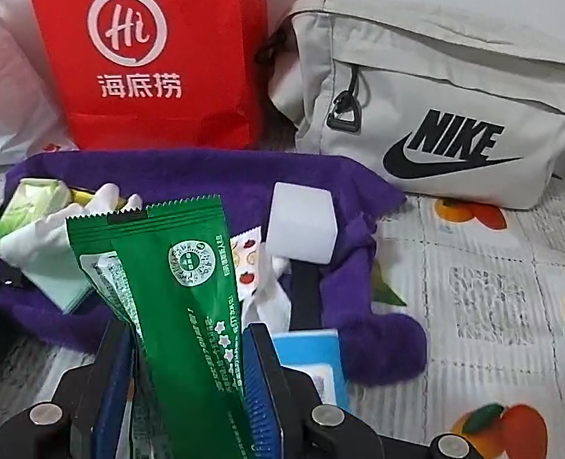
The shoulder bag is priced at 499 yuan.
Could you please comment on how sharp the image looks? The image is a little soft, with the small print hard to read, though the main objects are clear.
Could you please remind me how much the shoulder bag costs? The shoulder bag costs 499 yuan.
What's the distance from my viewpoint to the point at column 55, row 234? A rough figure will do. 27 cm
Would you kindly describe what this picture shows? A black gripper holds a green packet in front of a purple cloth with assorted small items on it, with a red bag and a pale Nike bag behind, all on a surface covered in a fruit and text print.
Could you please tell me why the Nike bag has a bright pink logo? The logo on the Nike bag is actually black, not bright pink.
